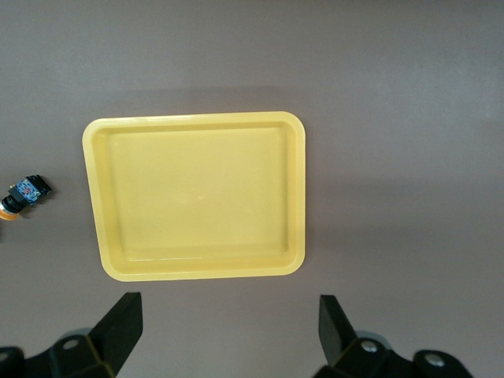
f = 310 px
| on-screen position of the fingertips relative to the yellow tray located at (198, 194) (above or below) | below |
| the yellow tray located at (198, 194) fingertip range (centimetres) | 35.3 |
